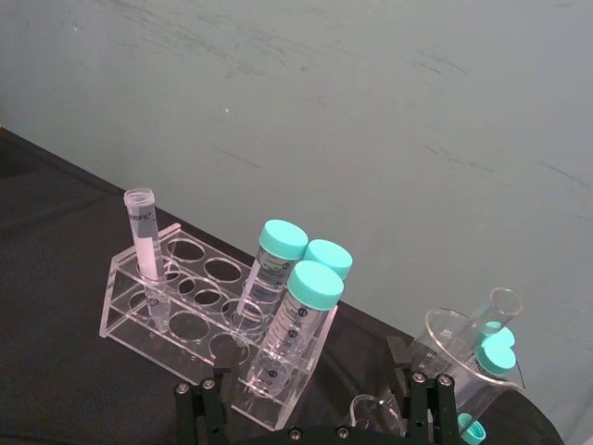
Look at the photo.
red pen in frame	No
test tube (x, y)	(145, 256)
